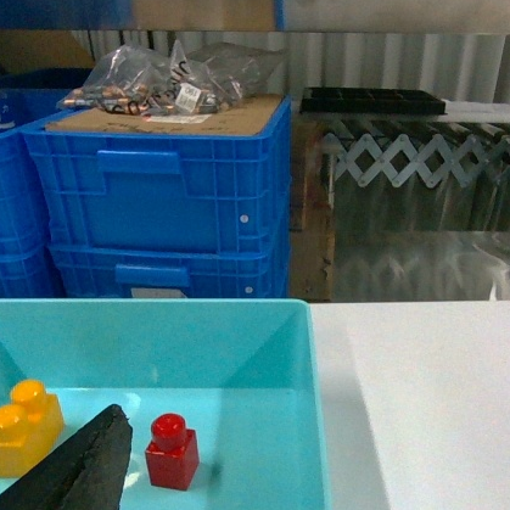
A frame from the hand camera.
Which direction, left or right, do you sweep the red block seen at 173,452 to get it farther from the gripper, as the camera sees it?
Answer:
left
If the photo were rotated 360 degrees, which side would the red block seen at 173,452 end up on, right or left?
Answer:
left
